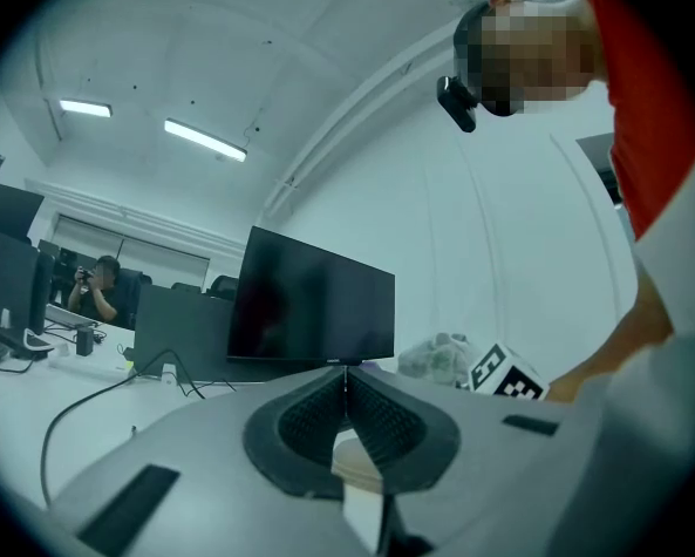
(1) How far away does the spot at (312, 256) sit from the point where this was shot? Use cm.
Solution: 54.8 cm.
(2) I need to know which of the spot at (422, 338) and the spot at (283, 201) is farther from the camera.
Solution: The spot at (283, 201).
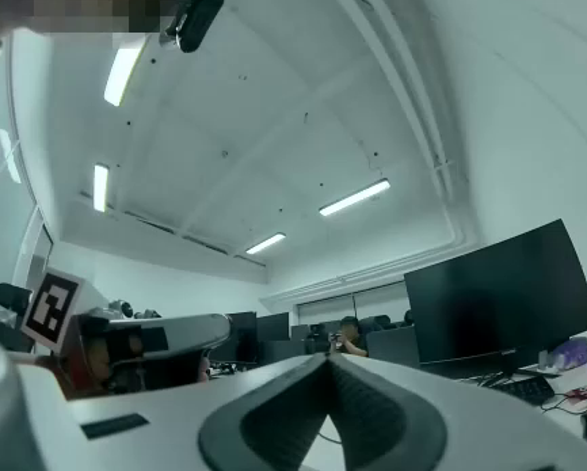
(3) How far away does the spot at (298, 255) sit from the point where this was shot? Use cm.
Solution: 555.0 cm.
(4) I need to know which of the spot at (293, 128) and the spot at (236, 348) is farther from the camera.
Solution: The spot at (293, 128).
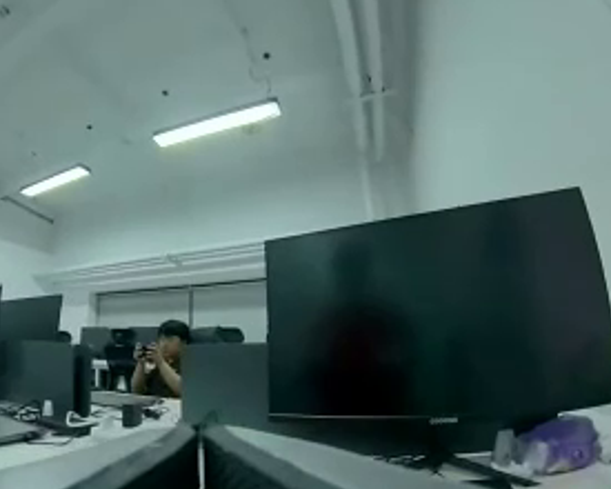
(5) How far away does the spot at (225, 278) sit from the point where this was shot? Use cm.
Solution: 429.7 cm.
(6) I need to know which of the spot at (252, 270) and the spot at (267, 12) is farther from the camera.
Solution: The spot at (252, 270).
